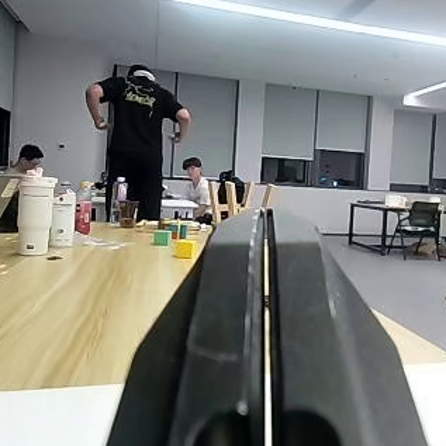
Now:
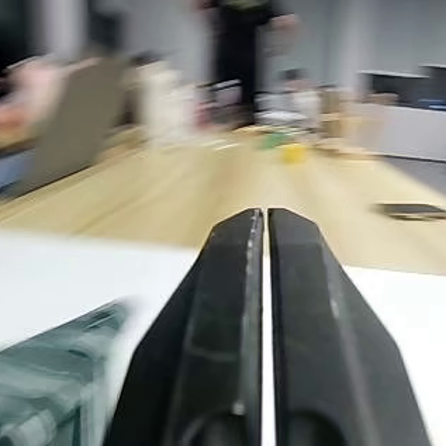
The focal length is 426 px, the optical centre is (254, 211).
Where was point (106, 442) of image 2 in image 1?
on the gripper
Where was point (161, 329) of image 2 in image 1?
on the gripper
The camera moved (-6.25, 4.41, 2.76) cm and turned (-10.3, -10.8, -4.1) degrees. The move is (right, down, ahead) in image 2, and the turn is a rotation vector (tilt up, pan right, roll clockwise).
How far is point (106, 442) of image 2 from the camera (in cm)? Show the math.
Same point in image 1: it moves with the camera, so can't triangulate
Depth ≈ 5.7 cm
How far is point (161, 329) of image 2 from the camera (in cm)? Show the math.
Same point in image 1: it moves with the camera, so can't triangulate
Depth ≈ 6.5 cm
